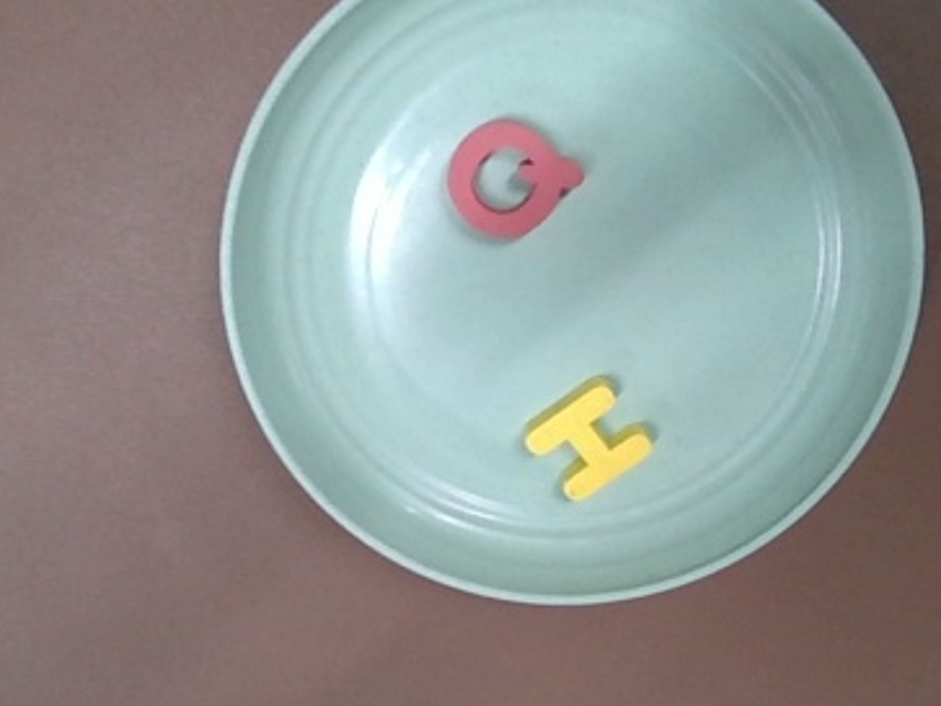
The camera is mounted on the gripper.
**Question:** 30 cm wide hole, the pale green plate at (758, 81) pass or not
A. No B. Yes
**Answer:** B

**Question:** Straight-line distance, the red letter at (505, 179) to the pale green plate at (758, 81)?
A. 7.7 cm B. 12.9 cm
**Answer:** A

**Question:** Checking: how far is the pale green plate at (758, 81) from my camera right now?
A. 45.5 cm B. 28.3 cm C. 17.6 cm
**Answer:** B

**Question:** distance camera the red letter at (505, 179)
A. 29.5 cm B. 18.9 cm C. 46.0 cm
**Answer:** A

